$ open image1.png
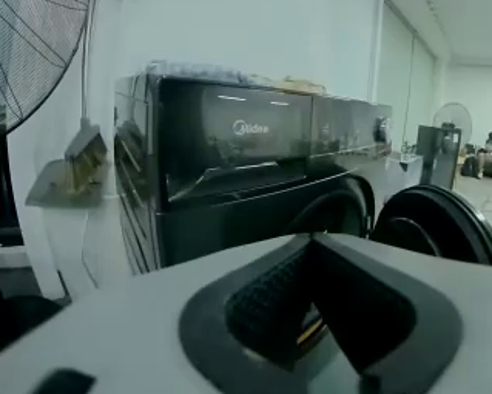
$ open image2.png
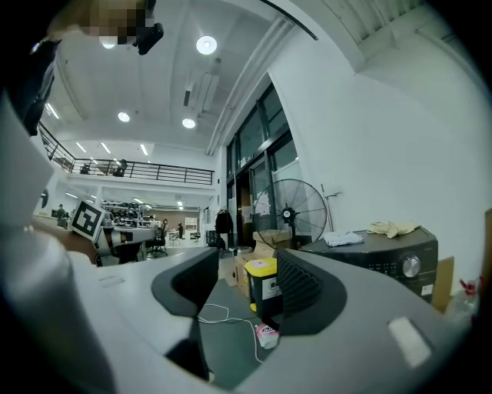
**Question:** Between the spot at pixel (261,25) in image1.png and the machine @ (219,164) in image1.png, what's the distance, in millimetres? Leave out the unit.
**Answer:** 1077

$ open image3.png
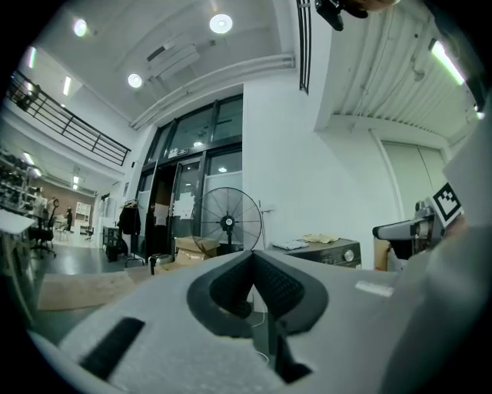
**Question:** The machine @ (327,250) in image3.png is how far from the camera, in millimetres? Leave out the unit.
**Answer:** 541

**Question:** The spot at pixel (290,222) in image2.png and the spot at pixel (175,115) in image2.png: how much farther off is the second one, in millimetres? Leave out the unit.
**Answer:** 2812

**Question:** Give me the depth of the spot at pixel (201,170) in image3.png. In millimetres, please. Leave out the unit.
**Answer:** 2178

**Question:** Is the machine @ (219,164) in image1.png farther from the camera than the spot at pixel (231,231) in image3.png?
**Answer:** No

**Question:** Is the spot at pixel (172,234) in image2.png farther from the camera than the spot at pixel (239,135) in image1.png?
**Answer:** Yes

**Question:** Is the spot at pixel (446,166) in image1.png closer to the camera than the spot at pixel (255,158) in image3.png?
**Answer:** No

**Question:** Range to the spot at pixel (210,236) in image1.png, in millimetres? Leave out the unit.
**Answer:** 282

